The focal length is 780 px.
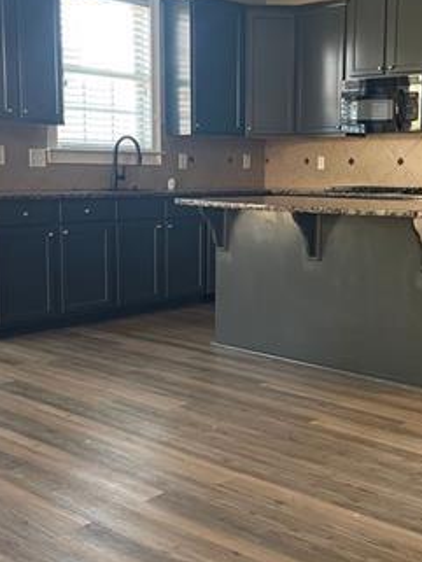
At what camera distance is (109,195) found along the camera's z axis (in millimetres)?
5703

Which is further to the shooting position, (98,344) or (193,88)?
(193,88)

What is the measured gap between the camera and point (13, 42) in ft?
17.9

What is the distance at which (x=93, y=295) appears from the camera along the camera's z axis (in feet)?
18.6

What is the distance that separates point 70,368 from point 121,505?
190 cm

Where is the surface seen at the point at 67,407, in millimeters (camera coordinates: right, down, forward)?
(-673, 595, 3759)

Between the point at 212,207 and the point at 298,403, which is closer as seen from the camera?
the point at 298,403

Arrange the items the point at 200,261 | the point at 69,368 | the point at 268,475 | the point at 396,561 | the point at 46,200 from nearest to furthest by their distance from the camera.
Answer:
the point at 396,561, the point at 268,475, the point at 69,368, the point at 46,200, the point at 200,261

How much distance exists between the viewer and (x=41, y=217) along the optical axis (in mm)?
5310

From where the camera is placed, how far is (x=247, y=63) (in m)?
7.05

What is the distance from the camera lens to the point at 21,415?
364 centimetres

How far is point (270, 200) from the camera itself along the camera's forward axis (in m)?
4.65

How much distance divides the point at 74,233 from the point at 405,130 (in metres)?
2.72

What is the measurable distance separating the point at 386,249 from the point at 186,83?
3.30 m

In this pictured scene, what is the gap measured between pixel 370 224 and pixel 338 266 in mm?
304

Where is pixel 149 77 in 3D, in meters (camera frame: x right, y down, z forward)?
(-0.52, -1.74, 6.75)

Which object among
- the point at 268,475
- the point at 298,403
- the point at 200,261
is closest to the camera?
the point at 268,475

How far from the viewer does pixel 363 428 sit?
3.38 metres

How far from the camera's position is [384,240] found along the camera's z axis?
13.2 feet

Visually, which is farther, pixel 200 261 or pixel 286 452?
pixel 200 261

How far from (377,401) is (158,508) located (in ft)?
4.93

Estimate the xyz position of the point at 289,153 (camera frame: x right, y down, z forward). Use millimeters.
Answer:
(764, -1236, 7534)

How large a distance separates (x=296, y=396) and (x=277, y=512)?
130 centimetres
